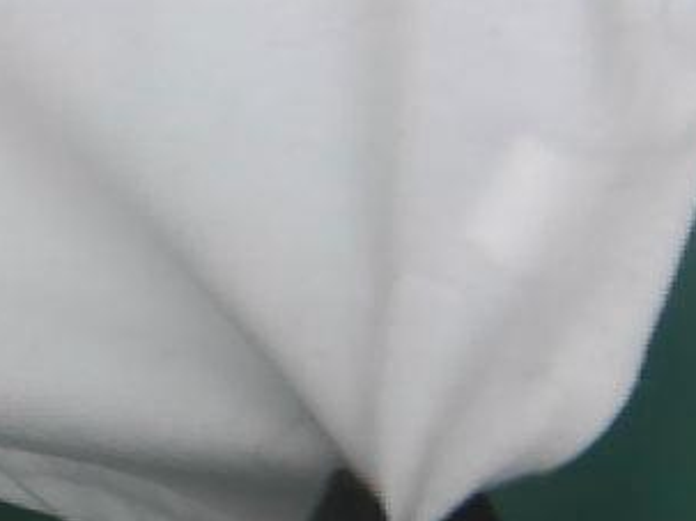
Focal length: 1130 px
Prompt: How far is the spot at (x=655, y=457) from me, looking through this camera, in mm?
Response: Approx. 238 millimetres

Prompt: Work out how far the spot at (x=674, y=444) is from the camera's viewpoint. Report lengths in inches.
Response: Approx. 9.3 inches

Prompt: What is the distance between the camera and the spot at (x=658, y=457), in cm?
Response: Approx. 23.8 centimetres

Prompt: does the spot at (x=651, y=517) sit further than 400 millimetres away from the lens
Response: No

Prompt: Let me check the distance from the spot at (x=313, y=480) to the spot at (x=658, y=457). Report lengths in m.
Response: Approx. 0.107 metres

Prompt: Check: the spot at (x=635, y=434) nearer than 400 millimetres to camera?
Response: Yes

